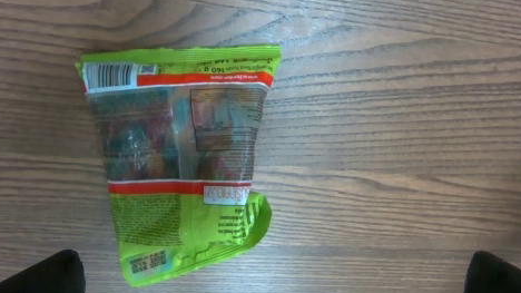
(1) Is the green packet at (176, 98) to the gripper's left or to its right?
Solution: left
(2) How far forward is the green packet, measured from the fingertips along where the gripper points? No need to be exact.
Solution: approx. 16 centimeters
